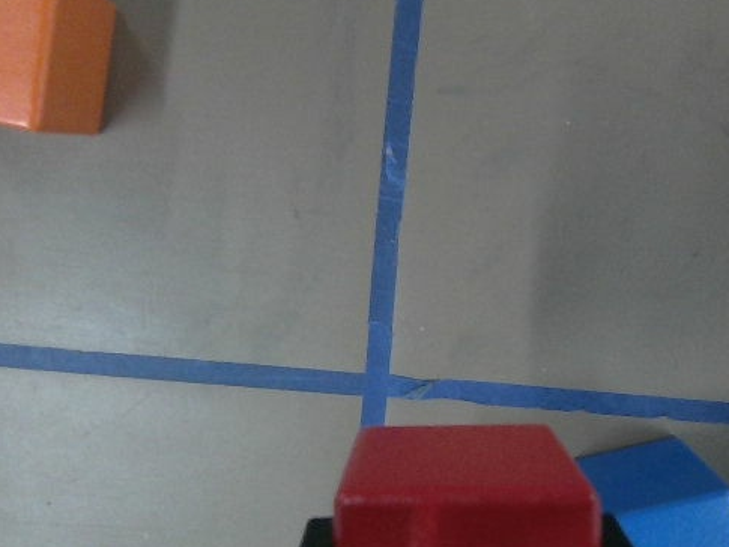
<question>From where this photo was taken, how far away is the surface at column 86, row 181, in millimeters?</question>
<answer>277 millimeters</answer>
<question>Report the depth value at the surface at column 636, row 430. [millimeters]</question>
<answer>287 millimeters</answer>
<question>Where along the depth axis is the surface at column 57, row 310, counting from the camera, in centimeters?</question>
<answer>28.5 centimeters</answer>
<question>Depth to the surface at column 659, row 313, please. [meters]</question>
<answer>0.279 meters</answer>
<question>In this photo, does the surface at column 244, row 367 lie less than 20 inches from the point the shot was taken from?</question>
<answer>yep</answer>
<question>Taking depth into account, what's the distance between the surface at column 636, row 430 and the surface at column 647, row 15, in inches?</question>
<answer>6.5 inches</answer>
